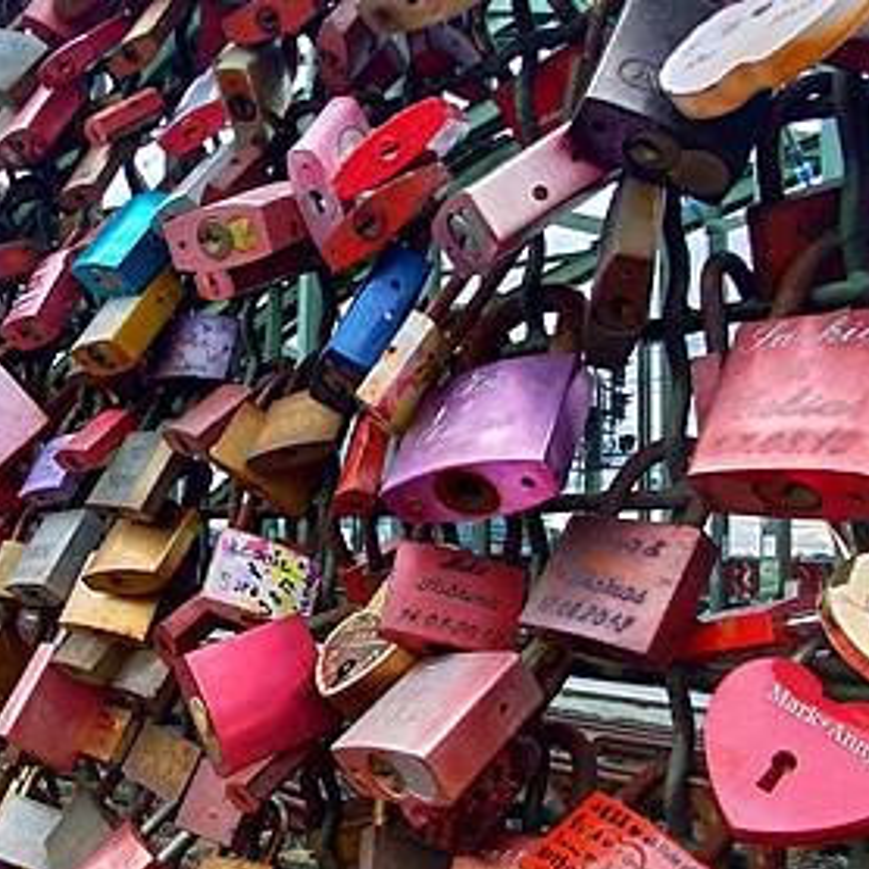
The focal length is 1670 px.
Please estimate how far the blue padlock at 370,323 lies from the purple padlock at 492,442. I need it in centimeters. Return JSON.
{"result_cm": 7.6}
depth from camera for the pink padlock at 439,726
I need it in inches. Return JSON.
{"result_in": 15.8}
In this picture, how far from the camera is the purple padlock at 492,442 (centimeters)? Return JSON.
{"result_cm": 41.6}
